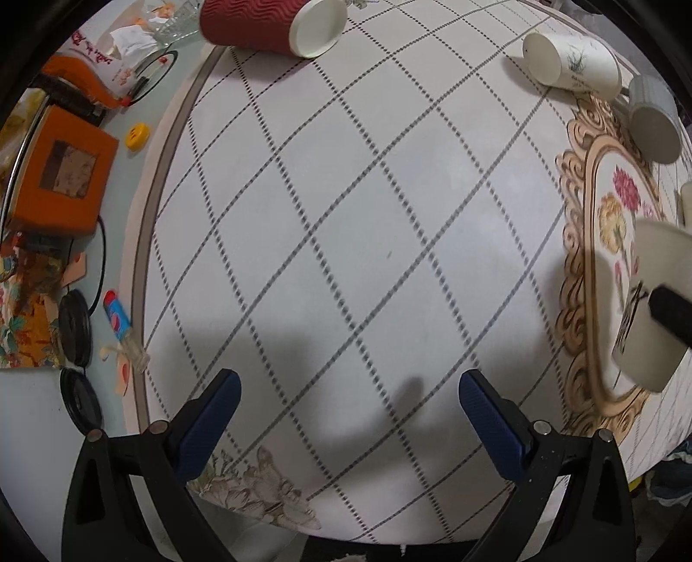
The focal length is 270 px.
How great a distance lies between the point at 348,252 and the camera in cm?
15.7

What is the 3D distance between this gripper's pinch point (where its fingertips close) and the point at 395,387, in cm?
4.3

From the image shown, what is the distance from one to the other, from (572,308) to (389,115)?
19.2 cm

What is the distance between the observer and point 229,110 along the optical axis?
0.550 ft

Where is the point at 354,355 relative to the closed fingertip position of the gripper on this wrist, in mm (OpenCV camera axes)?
(4, 2, 24)

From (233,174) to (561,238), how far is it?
0.24 metres

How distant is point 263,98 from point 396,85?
10.6 centimetres

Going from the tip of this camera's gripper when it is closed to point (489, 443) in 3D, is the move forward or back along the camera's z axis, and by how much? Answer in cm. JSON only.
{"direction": "back", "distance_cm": 5.5}

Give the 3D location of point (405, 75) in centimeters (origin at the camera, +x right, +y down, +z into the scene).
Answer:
(4.5, -17.3, 15.5)

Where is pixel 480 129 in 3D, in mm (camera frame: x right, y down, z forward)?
(97, -120, 150)

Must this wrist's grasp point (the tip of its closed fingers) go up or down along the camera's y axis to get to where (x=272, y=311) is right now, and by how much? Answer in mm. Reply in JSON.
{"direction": "up", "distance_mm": 23}

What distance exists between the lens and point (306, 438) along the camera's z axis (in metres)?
0.16

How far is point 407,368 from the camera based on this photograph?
152 millimetres

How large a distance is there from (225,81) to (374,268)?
0.741ft

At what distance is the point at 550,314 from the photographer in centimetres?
14.4

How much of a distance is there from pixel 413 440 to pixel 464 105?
0.24 m

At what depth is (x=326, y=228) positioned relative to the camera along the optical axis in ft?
0.52

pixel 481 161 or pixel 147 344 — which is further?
pixel 147 344

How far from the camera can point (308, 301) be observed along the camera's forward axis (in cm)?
15.9

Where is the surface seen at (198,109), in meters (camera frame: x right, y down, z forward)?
(-0.137, -0.168, 0.171)

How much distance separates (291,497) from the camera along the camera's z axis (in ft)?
0.51

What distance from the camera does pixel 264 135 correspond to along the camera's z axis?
0.16m

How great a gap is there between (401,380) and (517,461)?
99 millimetres
